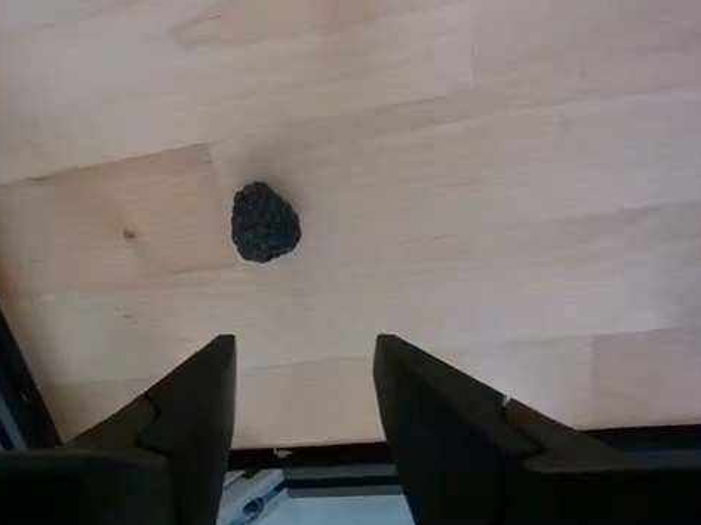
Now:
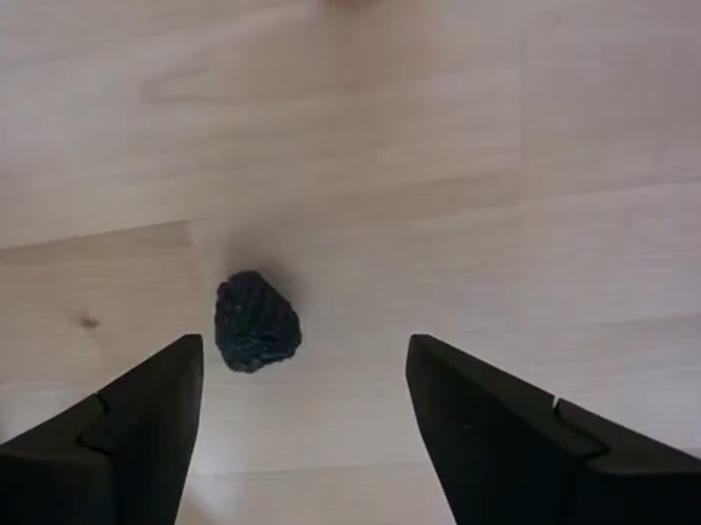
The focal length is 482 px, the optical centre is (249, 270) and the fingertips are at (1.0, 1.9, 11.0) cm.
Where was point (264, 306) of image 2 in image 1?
[270, 206]
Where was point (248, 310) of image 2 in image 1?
[257, 209]
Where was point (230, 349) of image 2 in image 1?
[243, 240]
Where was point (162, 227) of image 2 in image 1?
[187, 149]
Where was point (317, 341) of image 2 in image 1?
[315, 241]
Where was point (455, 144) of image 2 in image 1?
[424, 70]
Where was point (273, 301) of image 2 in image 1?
[277, 204]
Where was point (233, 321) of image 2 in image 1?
[245, 218]
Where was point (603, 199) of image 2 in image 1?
[546, 114]
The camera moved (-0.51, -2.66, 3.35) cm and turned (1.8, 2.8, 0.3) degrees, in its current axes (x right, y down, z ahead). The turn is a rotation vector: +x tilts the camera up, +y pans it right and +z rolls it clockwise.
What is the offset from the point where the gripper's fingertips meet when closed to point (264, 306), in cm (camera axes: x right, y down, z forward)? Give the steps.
Match in image 1: (270, 206)
Lens distortion: small
Corrected for the turn = (270, 206) rotated by (-1.8, -2.8, -0.3) degrees = (246, 221)
Disparity in y = 221 - 306 = -85 px
Pixels from centre = 221 - 270 = -49 px
Depth = (focal length * move down - pixels from centre * move ahead) / disparity = (482 * (-2.66) - (-49) * 3.35) / (-85) = (-1282.12 - (-164.15)) / (-85) = -1117.97 / (-85) = 13.2 cm
Right of the camera = (x - centre x) * depth / focal length = (264 - 249) * 13.2 / 482 = 0.4 cm
Down from the camera = (y - centre y) * depth / focal length = (306 - 270) * 13.2 / 482 = 1.0 cm
From the fingertips = (right, down, depth) - fingertips = (0.4, 1.0, 13.2) - (1.0, 1.9, 11.0) = (-0.6, -0.9, 2.2) cm
Would closing now pinch that exact spot? no
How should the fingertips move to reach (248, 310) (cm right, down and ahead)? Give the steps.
Match in image 1: (257, 209)
Lens distortion: small
Corrected for the turn = (257, 209) rotated by (-1.8, -2.8, -0.3) degrees = (233, 224)
Disparity in y = 224 - 310 = -86 px
Pixels from centre = 224 - 270 = -46 px
Depth = (focal length * move down - pixels from centre * move ahead) / disparity = (482 * (-2.66) - (-46) * 3.35) / (-86) = (-1282.12 - (-154.1)) / (-86) = -1128.02 / (-86) = 13.1 cm
Right of the camera = (x - centre x) * depth / focal length = (248 - 249) * 13.1 / 482 = 0.0 cm
Down from the camera = (y - centre y) * depth / focal length = (310 - 270) * 13.1 / 482 = 1.1 cm
From the fingertips = (right, down, depth) - fingertips = (0.0, 1.1, 13.1) - (1.0, 1.9, 11.0) = (-1.0, -0.8, 2.1) cm
Would closing now pinch that exact spot? no
